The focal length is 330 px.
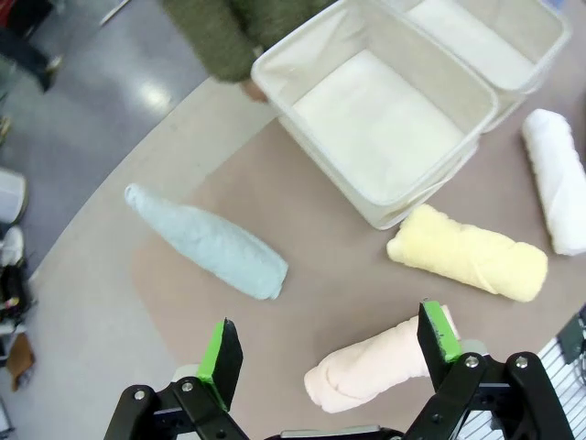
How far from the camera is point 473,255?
37.3 cm

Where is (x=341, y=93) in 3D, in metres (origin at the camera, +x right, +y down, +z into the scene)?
(0.084, -0.223, 0.535)

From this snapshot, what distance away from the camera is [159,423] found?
87mm

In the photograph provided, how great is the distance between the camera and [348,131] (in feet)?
1.711

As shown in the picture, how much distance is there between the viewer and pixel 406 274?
469 millimetres

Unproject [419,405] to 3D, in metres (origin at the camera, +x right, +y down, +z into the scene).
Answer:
(0.196, 0.279, 0.429)

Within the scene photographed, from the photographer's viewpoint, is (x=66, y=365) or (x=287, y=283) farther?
(x=66, y=365)

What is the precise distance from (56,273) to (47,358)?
0.642 meters

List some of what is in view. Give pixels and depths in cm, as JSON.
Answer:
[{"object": "pink towel", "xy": [371, 369], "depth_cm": 38.6}]

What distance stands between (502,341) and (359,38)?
545mm

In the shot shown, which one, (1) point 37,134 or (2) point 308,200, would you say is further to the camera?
(1) point 37,134

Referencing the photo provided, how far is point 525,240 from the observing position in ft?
1.389

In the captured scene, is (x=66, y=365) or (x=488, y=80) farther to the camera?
(x=66, y=365)

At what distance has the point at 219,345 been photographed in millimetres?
119

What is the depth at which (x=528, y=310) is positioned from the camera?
40.6 centimetres

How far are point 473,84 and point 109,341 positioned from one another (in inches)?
77.99

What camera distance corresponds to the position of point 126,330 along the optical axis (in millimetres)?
1591

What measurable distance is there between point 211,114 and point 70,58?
1.930 meters
